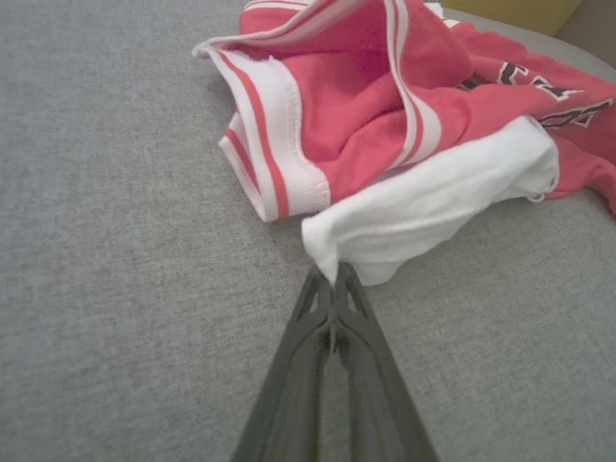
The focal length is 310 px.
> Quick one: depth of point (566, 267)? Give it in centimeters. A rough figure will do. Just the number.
15
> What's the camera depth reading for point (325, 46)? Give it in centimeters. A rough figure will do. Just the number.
14
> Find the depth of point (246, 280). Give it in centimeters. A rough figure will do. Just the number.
11
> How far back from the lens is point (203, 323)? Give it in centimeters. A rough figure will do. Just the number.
10
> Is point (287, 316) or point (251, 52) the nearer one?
point (287, 316)
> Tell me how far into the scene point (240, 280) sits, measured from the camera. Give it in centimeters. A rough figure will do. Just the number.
11
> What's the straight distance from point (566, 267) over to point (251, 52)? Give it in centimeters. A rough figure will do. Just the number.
18
